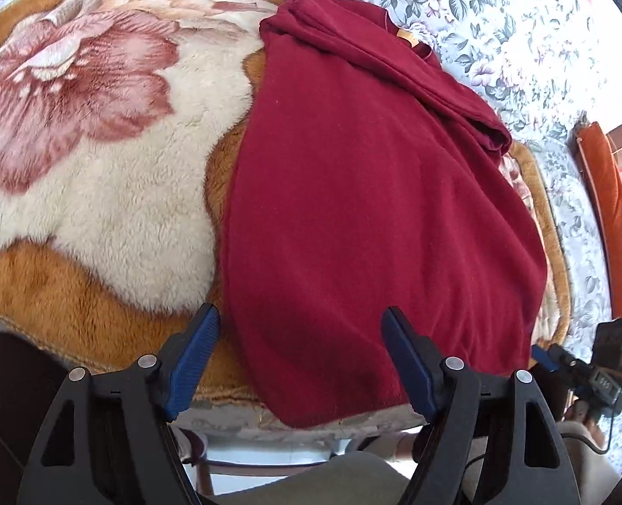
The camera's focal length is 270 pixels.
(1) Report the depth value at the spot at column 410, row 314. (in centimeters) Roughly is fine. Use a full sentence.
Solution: In this image, the depth of the spot at column 410, row 314 is roughly 15 centimeters.
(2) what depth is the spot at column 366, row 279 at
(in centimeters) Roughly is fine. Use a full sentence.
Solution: In this image, the depth of the spot at column 366, row 279 is roughly 14 centimeters.
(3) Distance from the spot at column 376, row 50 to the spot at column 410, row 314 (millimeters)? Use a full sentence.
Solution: The direct distance between the spot at column 410, row 314 and the spot at column 376, row 50 works out to 259 millimeters.
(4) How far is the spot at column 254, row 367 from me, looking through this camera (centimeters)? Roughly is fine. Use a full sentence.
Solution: The z-distance from the camera to the spot at column 254, row 367 is 11 centimeters.
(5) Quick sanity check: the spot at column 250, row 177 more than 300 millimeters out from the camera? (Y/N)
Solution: N
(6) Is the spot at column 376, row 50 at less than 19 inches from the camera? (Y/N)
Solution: Y
